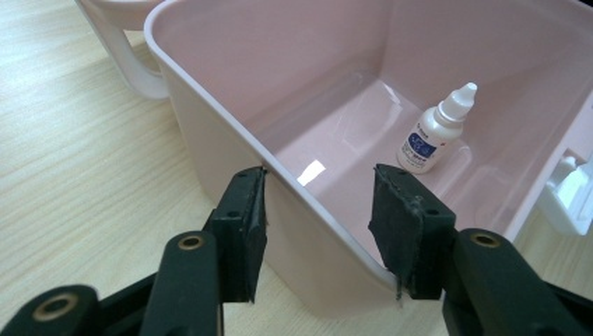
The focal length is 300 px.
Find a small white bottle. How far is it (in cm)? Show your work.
Pixel: (437, 129)
Edge pixels: (424, 113), (453, 139)
Apparent span = sqrt((453 - 424)^2 + (139 - 113)^2) = 39 px
Physical span: about 2.7 cm
Distance = focal length * physical span / apparent span = 300 * 2.7 / 39 = 20.8 cm
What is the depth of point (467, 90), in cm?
19.1
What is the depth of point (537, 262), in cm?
22.9
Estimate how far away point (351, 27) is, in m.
0.253
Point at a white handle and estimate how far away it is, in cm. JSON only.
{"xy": [113, 16], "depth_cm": 14.5}
